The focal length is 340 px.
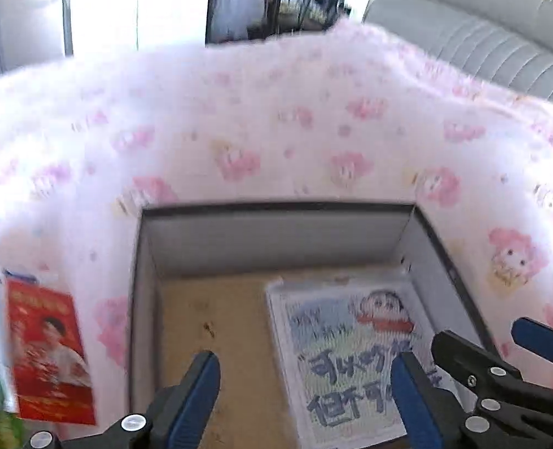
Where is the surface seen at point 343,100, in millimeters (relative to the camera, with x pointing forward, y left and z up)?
(895, -181, 352)

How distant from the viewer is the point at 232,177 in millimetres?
604

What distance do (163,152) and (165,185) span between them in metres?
0.107

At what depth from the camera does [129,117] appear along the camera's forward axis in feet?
2.436

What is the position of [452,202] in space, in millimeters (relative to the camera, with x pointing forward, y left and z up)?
(587, -334, 51)

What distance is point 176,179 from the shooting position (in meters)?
0.588

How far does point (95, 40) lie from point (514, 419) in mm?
2139

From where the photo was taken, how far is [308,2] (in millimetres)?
1733

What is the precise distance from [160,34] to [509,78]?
1.689 metres

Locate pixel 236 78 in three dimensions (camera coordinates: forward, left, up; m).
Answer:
(0.980, 0.127, 0.455)

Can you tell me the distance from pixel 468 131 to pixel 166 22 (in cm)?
163.7

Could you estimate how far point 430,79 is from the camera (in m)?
0.961

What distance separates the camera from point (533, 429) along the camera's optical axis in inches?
2.58

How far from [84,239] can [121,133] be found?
32.2 centimetres

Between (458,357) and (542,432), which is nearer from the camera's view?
(542,432)

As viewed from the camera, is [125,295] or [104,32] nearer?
[125,295]

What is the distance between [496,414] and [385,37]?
4.840 feet

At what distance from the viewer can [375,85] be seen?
928 mm

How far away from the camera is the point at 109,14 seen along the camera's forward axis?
143.3 cm

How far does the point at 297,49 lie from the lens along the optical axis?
1184mm

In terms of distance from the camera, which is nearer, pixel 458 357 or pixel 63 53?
pixel 458 357

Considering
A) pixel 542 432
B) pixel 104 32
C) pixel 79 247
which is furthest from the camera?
pixel 104 32

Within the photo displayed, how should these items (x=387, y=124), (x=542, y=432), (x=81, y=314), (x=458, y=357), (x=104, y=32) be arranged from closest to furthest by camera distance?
(x=542, y=432)
(x=458, y=357)
(x=81, y=314)
(x=387, y=124)
(x=104, y=32)
